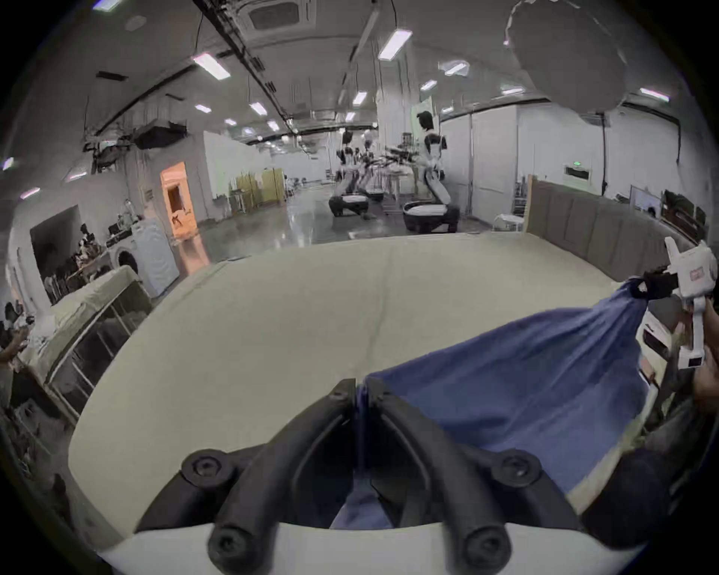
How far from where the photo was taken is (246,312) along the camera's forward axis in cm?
56.3

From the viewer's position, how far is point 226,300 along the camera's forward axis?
627mm

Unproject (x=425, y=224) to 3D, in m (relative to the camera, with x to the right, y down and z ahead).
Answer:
(0.799, -0.775, 2.427)

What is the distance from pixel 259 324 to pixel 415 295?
42.4 centimetres

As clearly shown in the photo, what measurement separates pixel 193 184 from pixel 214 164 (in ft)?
2.95

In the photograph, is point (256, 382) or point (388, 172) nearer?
point (256, 382)

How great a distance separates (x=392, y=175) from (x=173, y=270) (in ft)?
12.28

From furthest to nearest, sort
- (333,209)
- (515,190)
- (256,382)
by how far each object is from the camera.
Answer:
(333,209), (515,190), (256,382)

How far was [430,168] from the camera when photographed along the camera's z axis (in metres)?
2.12

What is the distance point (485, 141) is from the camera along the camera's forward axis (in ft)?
7.39

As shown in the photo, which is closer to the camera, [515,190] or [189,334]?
[189,334]

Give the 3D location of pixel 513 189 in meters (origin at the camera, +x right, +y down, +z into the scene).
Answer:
(1.953, -1.258, 2.049)

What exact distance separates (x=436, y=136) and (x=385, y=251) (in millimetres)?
2024

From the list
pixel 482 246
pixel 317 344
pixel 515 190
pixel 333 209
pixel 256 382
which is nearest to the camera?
pixel 256 382

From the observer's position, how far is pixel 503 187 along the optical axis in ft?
7.31

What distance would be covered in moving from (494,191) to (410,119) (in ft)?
12.24

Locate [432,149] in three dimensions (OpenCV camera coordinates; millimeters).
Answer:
(825, -1577, 1996)

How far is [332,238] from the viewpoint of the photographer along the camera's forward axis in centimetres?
271.2

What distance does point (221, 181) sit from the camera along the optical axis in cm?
533.6

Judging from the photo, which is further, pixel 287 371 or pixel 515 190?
pixel 515 190

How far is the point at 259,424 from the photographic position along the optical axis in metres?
0.28

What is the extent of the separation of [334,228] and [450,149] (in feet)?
8.44

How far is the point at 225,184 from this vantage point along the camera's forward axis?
5582mm
